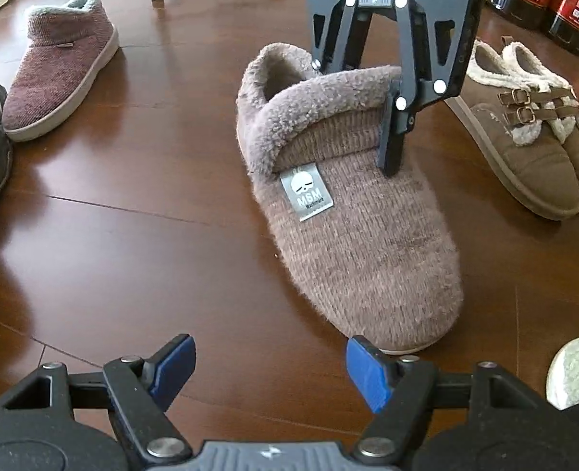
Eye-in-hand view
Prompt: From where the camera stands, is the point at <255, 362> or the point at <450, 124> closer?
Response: The point at <255, 362>

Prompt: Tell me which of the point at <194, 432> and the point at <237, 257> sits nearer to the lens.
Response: The point at <194, 432>

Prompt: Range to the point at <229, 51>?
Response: Roughly 45.9 cm

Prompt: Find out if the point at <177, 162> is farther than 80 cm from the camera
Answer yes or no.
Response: No

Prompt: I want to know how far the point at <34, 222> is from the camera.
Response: Roughly 31.6 cm

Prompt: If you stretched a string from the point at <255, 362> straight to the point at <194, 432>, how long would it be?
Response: Roughly 7.4 cm

